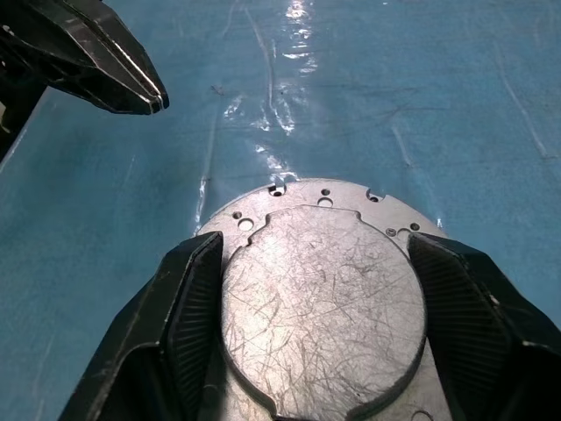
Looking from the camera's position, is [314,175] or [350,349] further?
[314,175]

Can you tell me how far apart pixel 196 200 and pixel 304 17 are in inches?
7.43

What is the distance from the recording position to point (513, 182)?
16.6 cm

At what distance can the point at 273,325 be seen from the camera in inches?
3.23

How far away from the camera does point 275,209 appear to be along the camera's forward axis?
112mm

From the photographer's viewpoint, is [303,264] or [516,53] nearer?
[303,264]

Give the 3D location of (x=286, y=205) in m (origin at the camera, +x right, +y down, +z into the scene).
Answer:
(0.003, -0.001, 0.113)

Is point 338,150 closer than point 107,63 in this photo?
No

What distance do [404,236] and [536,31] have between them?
0.237 meters

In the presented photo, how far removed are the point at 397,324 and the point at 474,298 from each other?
19 millimetres

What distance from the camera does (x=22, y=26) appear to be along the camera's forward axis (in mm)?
104

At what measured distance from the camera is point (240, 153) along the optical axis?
0.193m

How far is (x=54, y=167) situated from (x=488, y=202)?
0.233m

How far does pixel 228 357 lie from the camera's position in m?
0.079

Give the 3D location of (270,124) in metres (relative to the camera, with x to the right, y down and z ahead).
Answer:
(-0.004, -0.050, 0.204)

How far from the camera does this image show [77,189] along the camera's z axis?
188mm

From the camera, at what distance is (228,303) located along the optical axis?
3.40 inches

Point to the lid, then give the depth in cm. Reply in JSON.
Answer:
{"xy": [320, 303], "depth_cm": 8.5}
